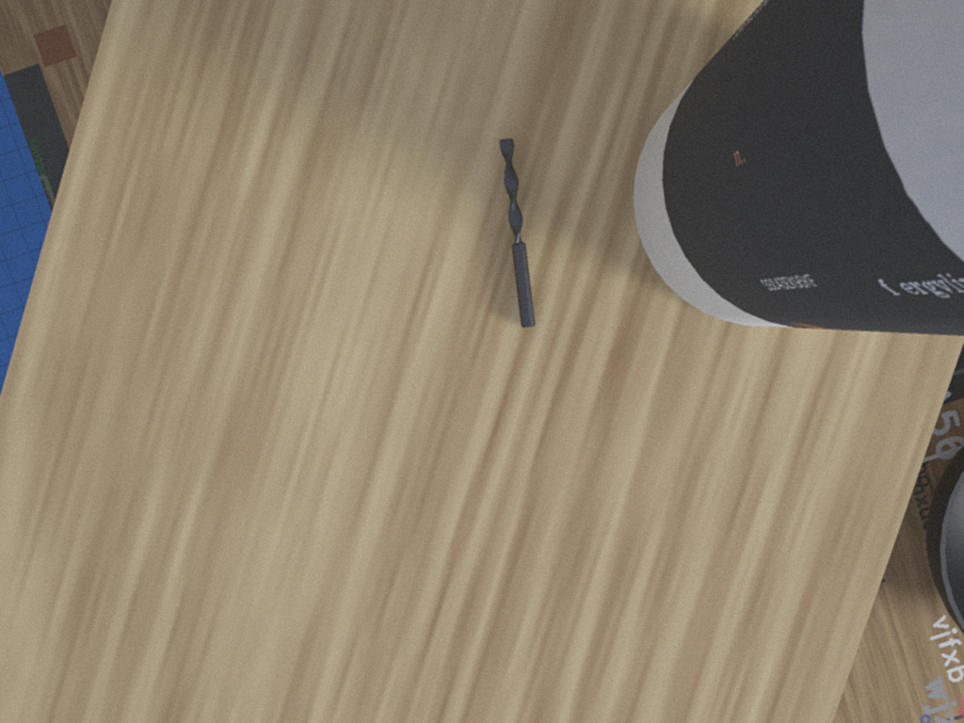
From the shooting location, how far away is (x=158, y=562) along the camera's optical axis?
0.835 ft

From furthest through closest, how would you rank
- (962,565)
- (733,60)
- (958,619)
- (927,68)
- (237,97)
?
1. (962,565)
2. (958,619)
3. (237,97)
4. (733,60)
5. (927,68)

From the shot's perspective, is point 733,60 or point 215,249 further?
point 215,249

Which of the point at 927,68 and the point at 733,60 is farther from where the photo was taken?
the point at 733,60

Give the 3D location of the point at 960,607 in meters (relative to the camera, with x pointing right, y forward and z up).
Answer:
(0.314, 0.560, -0.161)

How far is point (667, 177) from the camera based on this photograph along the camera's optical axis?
202mm

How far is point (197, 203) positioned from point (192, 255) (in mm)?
15

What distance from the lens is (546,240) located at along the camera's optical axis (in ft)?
0.82

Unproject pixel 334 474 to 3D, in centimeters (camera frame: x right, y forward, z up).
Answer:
(-4.4, 25.3, -3.4)

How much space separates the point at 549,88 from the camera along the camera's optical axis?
0.809 feet

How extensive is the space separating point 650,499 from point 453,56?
142 mm

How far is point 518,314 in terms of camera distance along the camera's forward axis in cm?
25.0

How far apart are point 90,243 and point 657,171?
0.533 ft

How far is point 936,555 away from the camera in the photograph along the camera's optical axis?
523 mm

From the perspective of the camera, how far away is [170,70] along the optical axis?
246 mm

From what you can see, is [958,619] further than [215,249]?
Yes

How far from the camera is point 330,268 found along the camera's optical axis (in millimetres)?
249

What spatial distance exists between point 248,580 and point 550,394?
0.11m

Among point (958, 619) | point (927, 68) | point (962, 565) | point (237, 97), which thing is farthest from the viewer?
point (962, 565)

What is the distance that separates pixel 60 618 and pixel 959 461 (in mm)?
499

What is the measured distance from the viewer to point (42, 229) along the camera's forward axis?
1.30m

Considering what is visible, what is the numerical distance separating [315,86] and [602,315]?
0.11 metres

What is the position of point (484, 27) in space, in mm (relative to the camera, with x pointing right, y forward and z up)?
(1, 245, 96)
